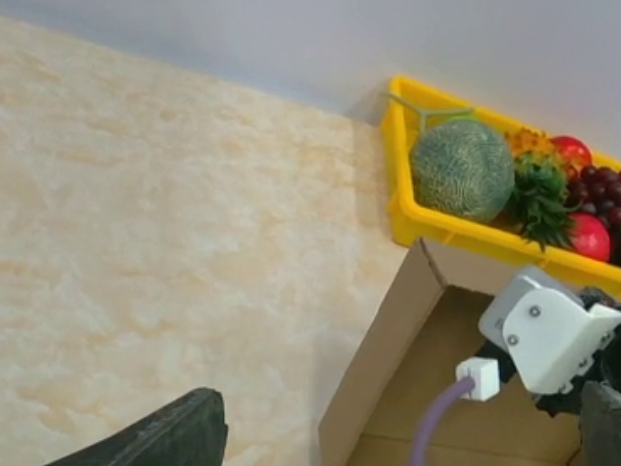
Ignore everything else; how wide is the melon @ 463,162? Roughly 4.5 in
distance from the melon @ 463,162 to the box @ 414,222? Roughly 3.1 in
What depth would a depth sensor at the camera report for the box @ 414,222? Roughly 27.0 in
